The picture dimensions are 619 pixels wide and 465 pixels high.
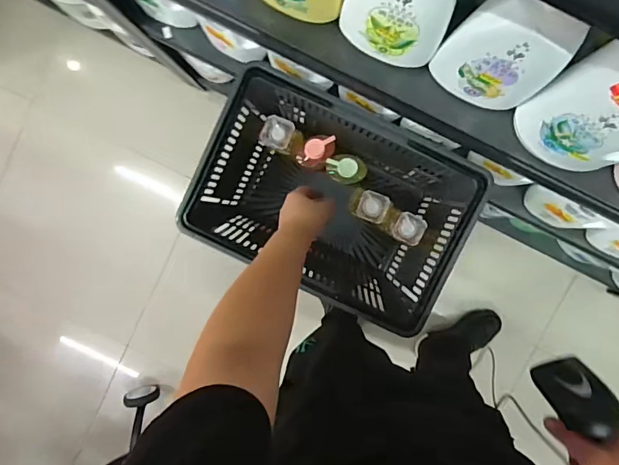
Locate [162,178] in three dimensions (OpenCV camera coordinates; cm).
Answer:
(-74.0, -27.2, 215.8)

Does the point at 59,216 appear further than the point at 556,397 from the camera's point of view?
Yes

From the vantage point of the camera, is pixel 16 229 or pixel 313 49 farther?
pixel 16 229

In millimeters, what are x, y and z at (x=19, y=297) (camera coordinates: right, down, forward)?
(-1178, 262, 1744)

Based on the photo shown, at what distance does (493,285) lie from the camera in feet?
4.690

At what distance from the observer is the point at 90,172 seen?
1857mm

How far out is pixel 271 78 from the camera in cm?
73.6

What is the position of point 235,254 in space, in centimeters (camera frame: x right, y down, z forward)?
(-13.4, 4.0, 78.1)

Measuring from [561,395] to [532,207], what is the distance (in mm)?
411

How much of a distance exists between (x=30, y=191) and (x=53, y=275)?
0.400 m

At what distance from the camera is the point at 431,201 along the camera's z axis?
92.4cm

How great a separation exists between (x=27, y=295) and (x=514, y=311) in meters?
1.878

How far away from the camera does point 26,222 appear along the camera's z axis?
1684 mm

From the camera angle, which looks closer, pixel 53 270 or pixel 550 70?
pixel 550 70

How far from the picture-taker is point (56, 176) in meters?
1.728

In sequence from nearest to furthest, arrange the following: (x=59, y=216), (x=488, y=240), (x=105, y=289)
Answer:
(x=488, y=240)
(x=59, y=216)
(x=105, y=289)

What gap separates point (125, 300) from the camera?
7.240 ft

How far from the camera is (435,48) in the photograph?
0.458m

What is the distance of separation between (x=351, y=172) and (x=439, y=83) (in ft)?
0.937

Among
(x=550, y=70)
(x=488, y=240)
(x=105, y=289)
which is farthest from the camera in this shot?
(x=105, y=289)

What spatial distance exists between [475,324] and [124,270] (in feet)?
5.492

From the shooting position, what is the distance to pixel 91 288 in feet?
6.710

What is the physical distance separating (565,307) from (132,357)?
1.489 meters
